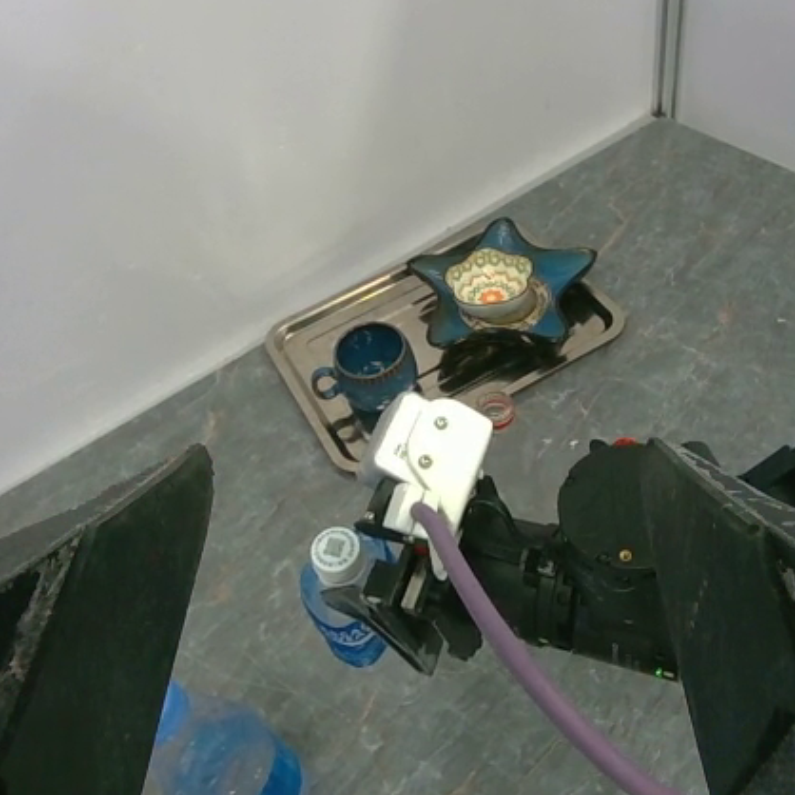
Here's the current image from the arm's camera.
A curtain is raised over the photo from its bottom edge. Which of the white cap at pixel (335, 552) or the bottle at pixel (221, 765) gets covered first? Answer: the bottle
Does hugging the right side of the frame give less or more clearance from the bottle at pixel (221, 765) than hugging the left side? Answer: more
